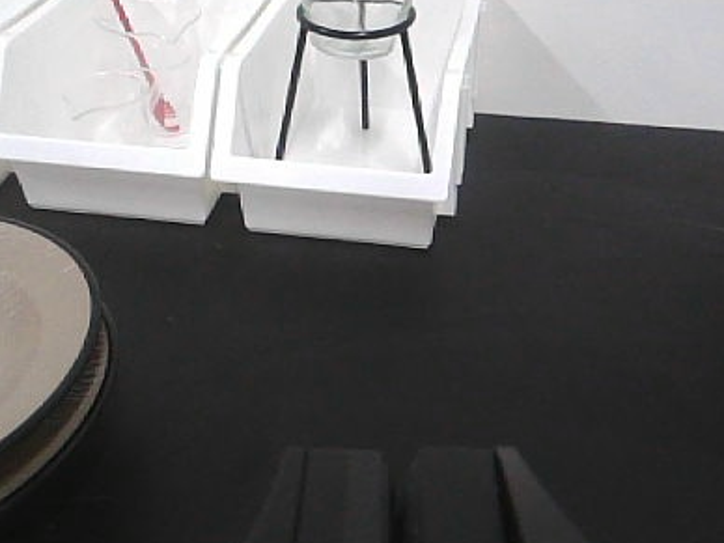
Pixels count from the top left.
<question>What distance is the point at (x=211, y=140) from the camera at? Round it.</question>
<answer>60 cm</answer>
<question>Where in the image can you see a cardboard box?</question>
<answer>This photo doesn't show any cardboard box.</answer>
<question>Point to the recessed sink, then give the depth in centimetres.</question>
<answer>This image doesn't seem to have a recessed sink in it.</answer>
